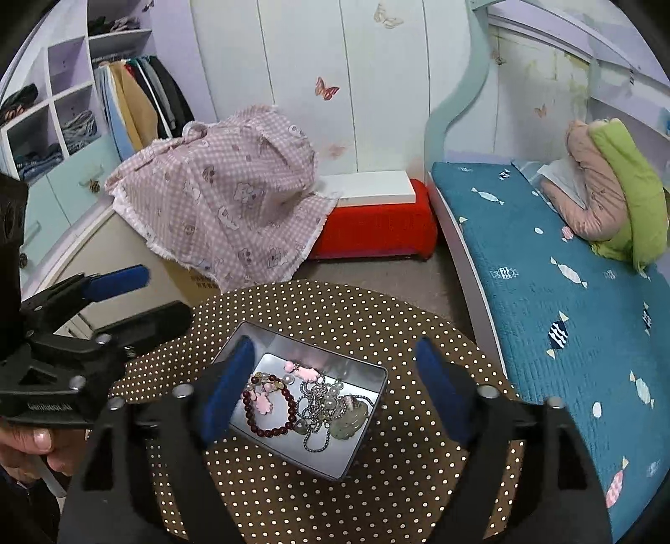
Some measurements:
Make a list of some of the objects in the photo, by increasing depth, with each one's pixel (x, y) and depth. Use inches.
1. silver chain necklace: [325, 406], 8.7 in
2. pink hair clip: [262, 403], 9.0 in
3. red bead bracelet: [255, 380], 9.5 in
4. pink hair clip: [307, 375], 9.6 in
5. gray metal tray: [273, 349], 9.8 in
6. pink checkered cloth: [232, 201], 31.0 in
7. hanging clothes: [179, 106], 36.4 in
8. white flat box: [389, 187], 46.4 in
9. red storage stool: [379, 230], 47.3 in

